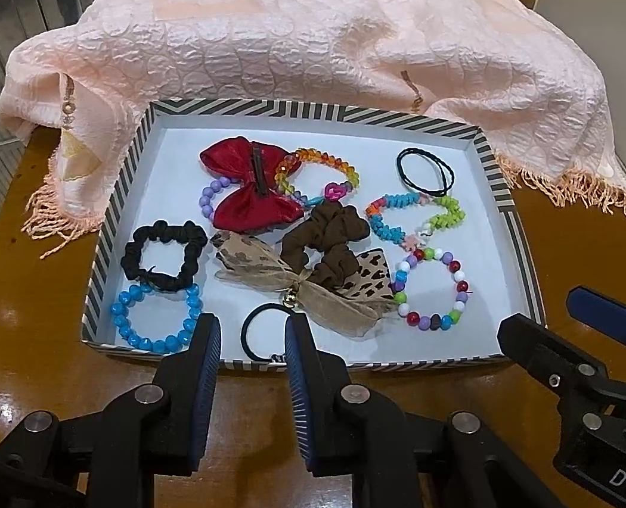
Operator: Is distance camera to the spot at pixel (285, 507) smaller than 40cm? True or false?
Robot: True
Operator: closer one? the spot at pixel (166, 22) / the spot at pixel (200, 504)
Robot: The spot at pixel (200, 504)
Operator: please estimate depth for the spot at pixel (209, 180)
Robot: 30cm
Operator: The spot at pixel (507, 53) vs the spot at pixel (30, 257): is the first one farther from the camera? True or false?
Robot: True
